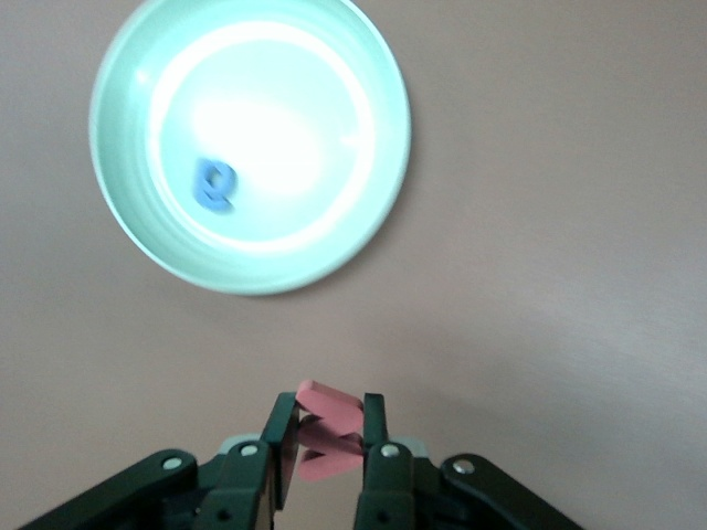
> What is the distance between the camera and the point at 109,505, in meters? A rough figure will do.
Approximately 0.09 m.
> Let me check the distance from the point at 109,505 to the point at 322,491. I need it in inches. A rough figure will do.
Approximately 9 in.
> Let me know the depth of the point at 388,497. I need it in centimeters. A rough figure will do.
Approximately 9 cm.
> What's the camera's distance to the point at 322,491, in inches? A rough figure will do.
Approximately 12 in.
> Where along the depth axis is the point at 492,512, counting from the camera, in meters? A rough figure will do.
Approximately 0.09 m.
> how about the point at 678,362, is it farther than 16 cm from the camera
Yes.
